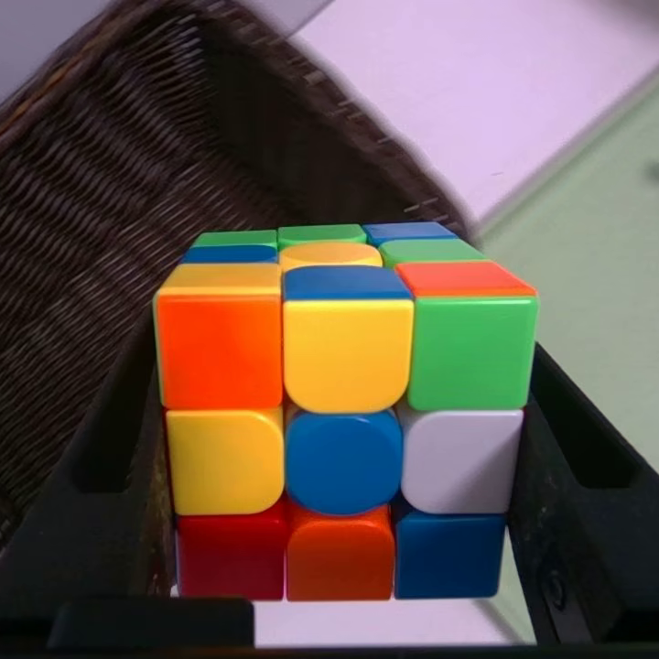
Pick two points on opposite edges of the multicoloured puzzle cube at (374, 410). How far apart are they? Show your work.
Physical size ≈ 5.9 cm
Endpoints: (166, 415), (521, 408)
Apparent size = √((521 − 166)² + (415 − 408)²) = 355 px
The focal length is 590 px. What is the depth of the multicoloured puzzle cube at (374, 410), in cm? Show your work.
Distance = focal length × physical size ÷ apparent size = 590 × 5.9 ÷ 355 = 9.8 cm
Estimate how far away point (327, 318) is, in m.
0.09
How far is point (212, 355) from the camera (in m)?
0.10
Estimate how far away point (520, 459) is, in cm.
10.0
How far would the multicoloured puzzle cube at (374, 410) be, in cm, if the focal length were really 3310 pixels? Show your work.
Distance = focal length × physical size ÷ apparent size = 3310 × 5.9 ÷ 355 = 55.0 cm
